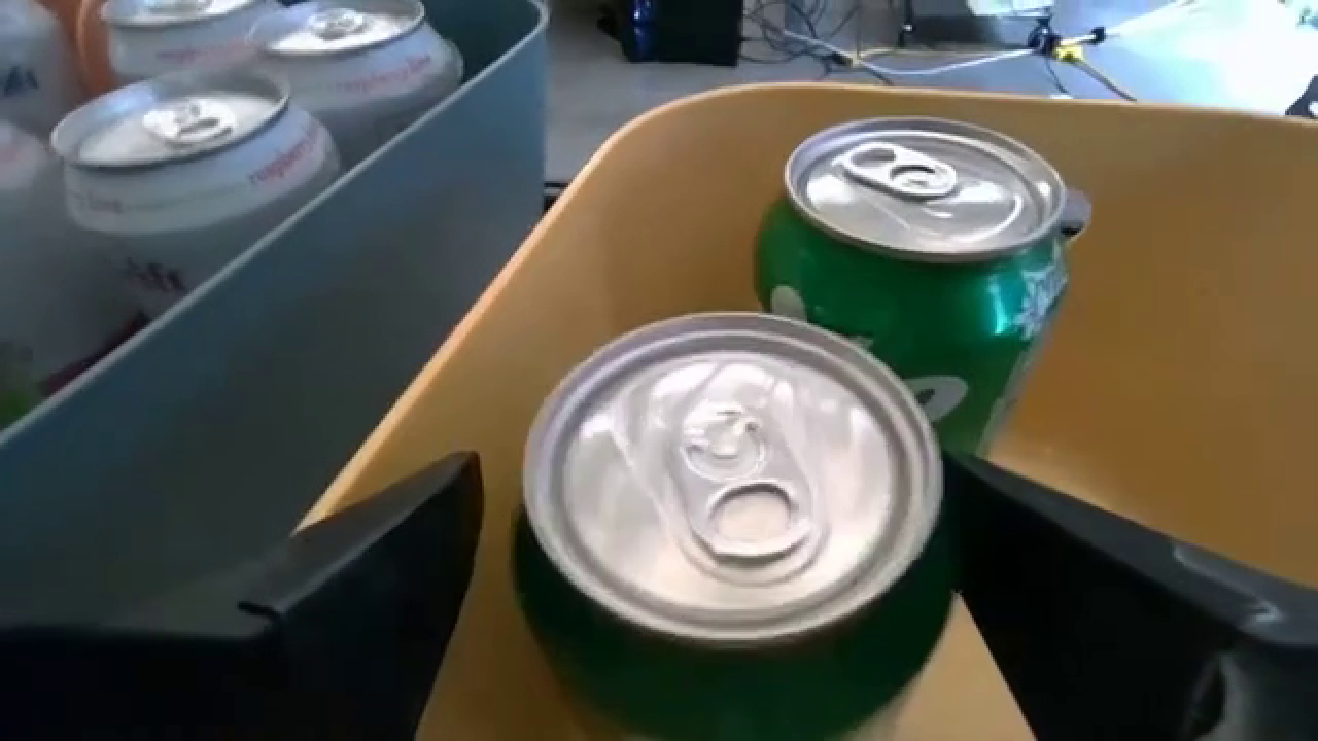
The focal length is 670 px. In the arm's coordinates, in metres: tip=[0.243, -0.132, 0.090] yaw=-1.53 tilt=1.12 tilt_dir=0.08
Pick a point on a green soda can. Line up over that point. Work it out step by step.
Green soda can: at (734, 464)
Spot straight below the gripper: (721, 484)
Offset right in the picture ≈ 0.002 m
Offset up in the picture ≈ -0.006 m, ignoring height (the point only appears above the landing spot because of the viewpoint)
Picture right, in the arm's axes = (cos(yaw), sin(yaw)) = (cos(-1.53), sin(-1.53)) = (0.041, -0.999)
Picture up, in the arm's axes = (-sin(yaw), cos(yaw)) = (0.999, 0.041)
Move = offset right × picture right + offset up × picture up = 0.002 × (0.041, -0.999) + (-0.006) × (0.999, 0.041) = (-0.006, -0.002) m
Goal = tip + move = (0.243, -0.132) + (-0.006, -0.002) = (0.237, -0.134) m
Length of the move = √((-0.006)² + (-0.002)²) = 0.006 m
Lined up already (within 0.02 m)? 0.006 < 0.02, so yes
